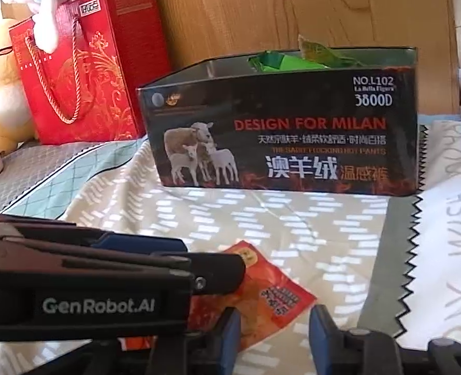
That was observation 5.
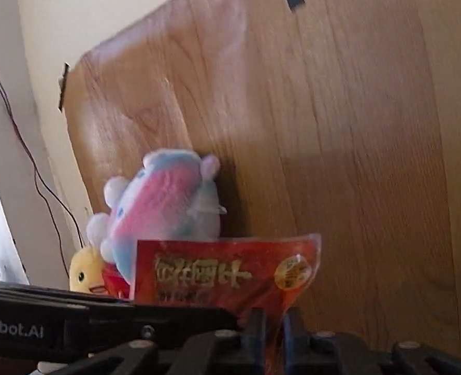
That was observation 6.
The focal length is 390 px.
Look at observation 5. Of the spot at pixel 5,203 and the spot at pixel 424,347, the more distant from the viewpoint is the spot at pixel 5,203.
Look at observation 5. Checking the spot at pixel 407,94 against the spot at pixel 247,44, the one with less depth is the spot at pixel 407,94.
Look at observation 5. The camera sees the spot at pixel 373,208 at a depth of 8.9 inches.
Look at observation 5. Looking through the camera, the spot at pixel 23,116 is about 21.4 inches away.
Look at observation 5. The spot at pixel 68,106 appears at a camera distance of 19.5 inches.
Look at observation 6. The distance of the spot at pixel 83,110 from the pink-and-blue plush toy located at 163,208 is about 14.9 inches.
